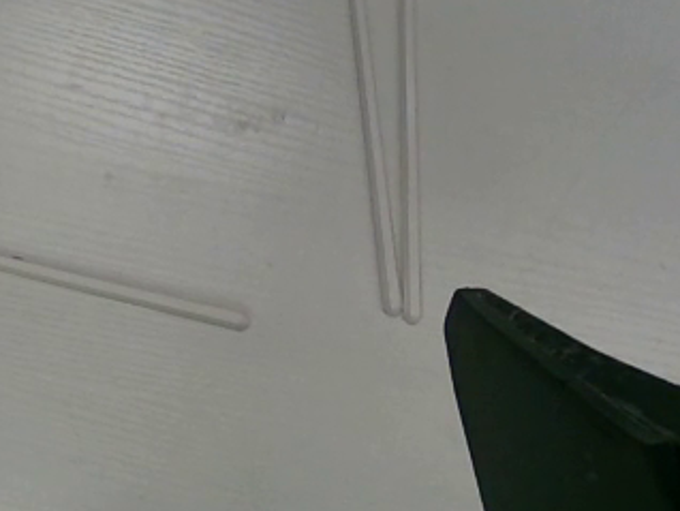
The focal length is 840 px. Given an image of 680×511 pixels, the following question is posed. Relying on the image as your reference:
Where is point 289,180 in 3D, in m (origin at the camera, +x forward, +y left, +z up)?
(0.349, 0.022, 0.031)

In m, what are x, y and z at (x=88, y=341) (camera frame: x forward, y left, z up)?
(0.330, 0.101, -0.035)

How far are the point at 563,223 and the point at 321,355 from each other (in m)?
0.118

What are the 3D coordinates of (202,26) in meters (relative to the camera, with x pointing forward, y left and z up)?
(0.344, 0.058, 0.097)

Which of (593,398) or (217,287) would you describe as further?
(217,287)

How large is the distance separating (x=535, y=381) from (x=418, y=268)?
244 millimetres

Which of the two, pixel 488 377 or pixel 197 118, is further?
pixel 197 118

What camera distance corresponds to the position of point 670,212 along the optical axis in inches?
14.94

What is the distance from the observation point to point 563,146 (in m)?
0.372

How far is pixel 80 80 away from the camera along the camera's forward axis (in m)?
0.334

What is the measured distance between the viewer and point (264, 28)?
0.349 metres

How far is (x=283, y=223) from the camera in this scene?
34.7 cm

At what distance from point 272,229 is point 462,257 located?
81mm

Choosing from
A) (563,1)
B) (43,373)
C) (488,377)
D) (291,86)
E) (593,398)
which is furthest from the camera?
(563,1)

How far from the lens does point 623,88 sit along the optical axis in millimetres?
379

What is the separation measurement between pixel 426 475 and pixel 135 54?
211mm

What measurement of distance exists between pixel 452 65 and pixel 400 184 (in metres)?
0.057

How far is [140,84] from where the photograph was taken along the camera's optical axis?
338mm

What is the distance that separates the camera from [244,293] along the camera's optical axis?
343 millimetres

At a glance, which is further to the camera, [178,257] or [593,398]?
[178,257]

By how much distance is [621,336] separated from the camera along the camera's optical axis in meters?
0.372

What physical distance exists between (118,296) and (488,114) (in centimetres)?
17.4

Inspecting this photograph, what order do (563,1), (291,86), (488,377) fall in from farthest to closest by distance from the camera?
(563,1)
(291,86)
(488,377)
